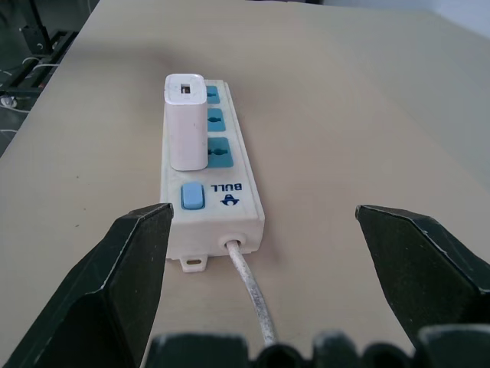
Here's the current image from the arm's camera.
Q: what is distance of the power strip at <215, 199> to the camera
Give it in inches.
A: About 6.9 in from the camera.
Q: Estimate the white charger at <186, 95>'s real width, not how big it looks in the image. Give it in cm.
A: I'd put it at 2.2 cm.
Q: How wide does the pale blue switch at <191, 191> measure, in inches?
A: Around 0.5 in, I'd say.
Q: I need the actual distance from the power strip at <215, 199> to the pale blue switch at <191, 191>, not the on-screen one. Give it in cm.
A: It's about 1.4 cm.
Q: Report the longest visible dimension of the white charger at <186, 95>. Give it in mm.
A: close to 58 mm
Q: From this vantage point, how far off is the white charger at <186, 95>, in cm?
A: Maybe 16.6 cm.
